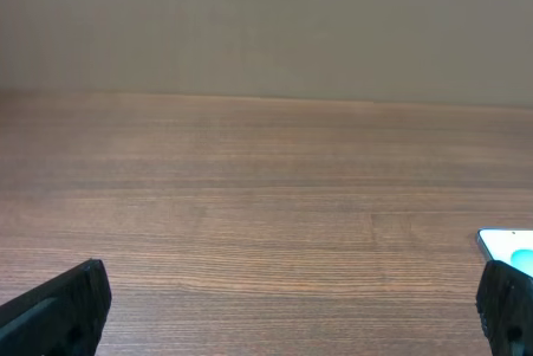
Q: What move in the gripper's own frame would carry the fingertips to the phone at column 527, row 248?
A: 0.206 meters to the right, then 0.163 meters down, then 0.196 meters forward
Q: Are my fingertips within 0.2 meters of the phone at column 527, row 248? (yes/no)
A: no
